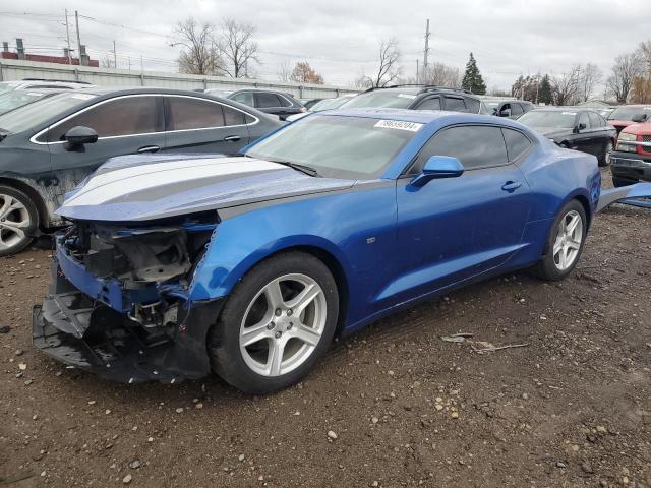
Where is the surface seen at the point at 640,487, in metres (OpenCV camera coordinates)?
(1.39, 1.07, 2.18)

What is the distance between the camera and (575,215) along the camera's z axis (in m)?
4.56

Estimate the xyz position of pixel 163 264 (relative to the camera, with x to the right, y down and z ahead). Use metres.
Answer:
(-0.80, 0.10, 2.43)

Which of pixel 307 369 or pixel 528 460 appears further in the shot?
pixel 307 369

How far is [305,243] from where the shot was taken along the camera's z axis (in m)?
2.55

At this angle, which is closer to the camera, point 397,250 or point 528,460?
point 528,460

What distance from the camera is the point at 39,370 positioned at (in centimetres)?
278

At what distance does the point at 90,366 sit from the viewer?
2.40 meters

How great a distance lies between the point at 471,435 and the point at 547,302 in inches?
81.9

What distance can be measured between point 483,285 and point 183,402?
2.88 metres

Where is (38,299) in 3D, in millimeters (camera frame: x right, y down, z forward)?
(-2135, 412, 3676)

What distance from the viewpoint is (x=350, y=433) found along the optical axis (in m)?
2.43

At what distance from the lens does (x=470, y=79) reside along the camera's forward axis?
7344cm

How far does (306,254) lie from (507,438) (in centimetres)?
136

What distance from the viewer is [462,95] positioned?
31.6 ft

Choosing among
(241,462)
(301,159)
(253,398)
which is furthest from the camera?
(301,159)

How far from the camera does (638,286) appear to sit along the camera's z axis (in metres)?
4.56

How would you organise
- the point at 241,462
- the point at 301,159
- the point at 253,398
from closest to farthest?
the point at 241,462 < the point at 253,398 < the point at 301,159

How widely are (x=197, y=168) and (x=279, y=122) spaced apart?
10.8ft

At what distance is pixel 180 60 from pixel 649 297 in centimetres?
6538

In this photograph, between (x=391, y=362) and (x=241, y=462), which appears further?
(x=391, y=362)

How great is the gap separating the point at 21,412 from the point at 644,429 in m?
3.16

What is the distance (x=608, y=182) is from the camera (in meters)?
10.1
